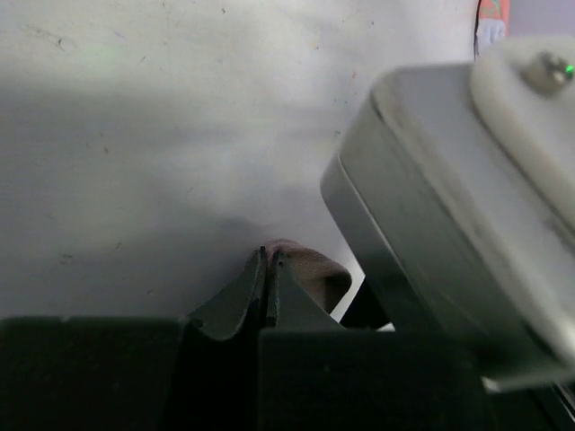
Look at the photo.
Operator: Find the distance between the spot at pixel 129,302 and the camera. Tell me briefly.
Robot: About 11.0 centimeters from the camera.
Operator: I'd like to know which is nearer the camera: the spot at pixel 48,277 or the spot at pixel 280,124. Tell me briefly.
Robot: The spot at pixel 48,277 is in front.
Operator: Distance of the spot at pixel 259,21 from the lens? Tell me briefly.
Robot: 13.9 centimeters from the camera.
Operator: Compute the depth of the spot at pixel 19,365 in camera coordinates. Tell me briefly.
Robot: Around 3.1 centimeters.
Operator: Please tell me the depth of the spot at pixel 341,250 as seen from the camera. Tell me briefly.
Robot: Looks like 23.0 centimeters.
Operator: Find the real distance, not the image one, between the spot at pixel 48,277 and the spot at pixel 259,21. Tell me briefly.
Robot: It's about 11.7 centimeters.
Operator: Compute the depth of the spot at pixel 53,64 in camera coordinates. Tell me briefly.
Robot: Roughly 8.4 centimeters from the viewpoint.
